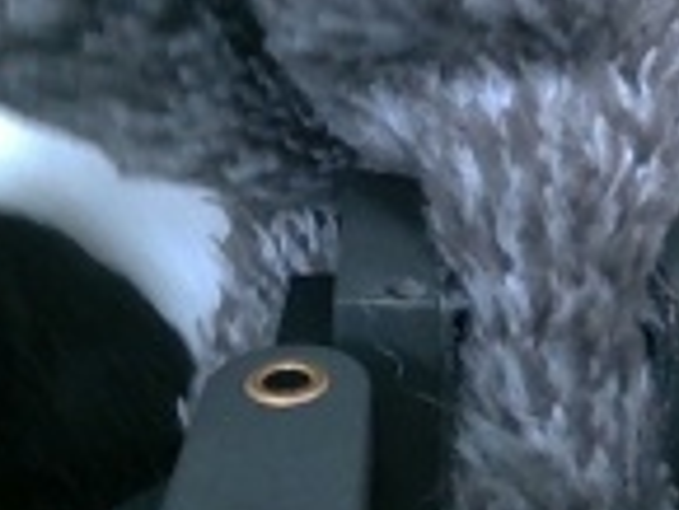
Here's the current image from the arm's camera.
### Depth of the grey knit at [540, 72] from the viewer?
0.078 m

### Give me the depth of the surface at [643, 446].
0.076 m

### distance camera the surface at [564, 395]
0.075 m

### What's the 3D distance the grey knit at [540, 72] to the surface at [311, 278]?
0.027 m

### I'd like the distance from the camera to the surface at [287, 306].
0.087 m

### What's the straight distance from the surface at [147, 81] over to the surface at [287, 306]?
0.025 m

